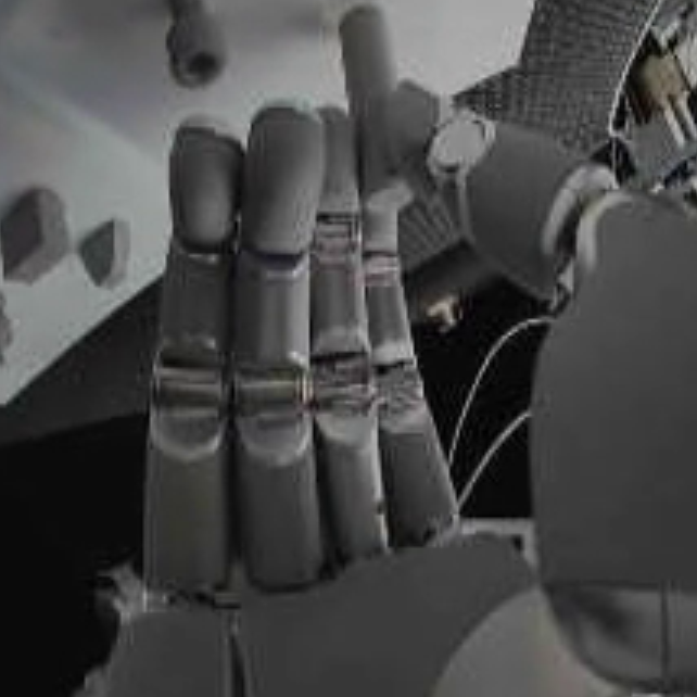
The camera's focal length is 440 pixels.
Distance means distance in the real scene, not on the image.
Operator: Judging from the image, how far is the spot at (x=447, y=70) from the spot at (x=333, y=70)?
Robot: 6.6 cm
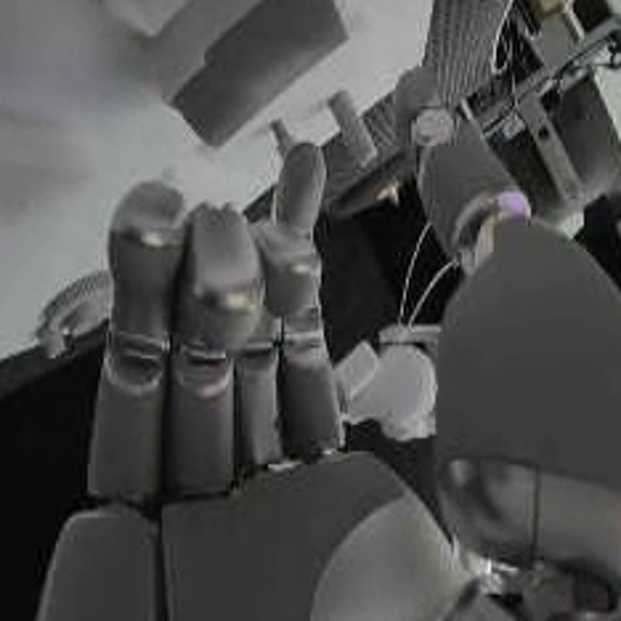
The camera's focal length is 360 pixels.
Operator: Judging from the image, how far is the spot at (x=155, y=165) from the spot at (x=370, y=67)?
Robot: 15.4 cm
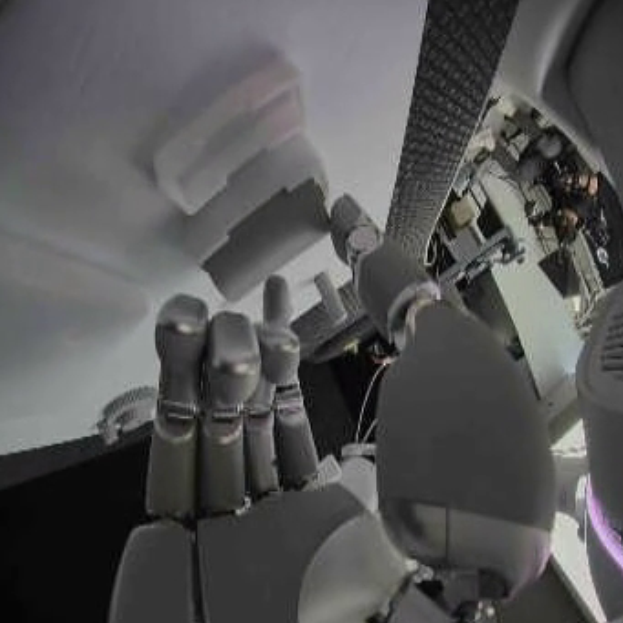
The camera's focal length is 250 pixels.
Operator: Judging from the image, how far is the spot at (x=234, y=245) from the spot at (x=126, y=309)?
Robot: 7.6 cm
